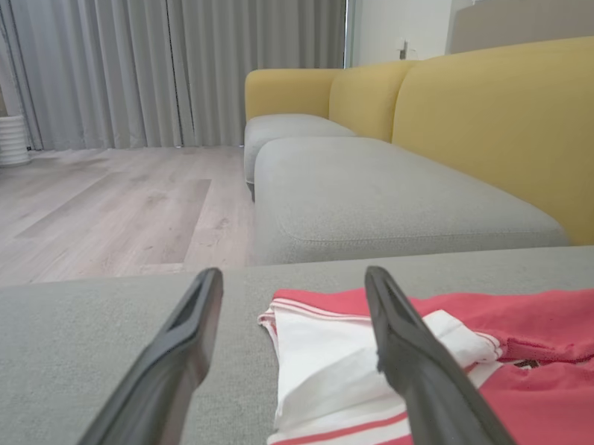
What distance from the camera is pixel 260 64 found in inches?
131.34

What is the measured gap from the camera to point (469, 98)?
105.1 centimetres

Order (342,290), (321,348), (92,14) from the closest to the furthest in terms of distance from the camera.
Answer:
(321,348)
(342,290)
(92,14)

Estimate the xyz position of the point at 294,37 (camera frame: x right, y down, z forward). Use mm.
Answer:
(-24, -1623, 3294)

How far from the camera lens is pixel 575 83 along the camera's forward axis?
71.2cm

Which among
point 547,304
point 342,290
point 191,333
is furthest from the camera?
point 342,290

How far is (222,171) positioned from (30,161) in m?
1.652

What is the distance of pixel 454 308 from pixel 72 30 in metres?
3.831

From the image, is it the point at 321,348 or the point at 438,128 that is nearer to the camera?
the point at 321,348

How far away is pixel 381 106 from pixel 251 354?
1.596m

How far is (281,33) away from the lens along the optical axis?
3.270 metres

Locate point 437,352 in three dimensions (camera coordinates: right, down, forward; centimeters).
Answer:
(2.8, 2.6, 7.1)

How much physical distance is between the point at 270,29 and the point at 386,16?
1.223 meters

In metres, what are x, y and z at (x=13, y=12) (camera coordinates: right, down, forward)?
(-2.331, -1.739, 2.968)

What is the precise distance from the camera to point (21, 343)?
28.2 cm

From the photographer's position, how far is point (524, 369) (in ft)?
0.739

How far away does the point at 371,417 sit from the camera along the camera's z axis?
0.195 m

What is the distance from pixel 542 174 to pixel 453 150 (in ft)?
1.217

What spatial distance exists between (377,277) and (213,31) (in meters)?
3.593

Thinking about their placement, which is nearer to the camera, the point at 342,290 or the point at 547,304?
the point at 547,304

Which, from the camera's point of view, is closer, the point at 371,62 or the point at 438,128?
the point at 438,128

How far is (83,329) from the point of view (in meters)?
0.300

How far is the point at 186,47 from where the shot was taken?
3.220 metres
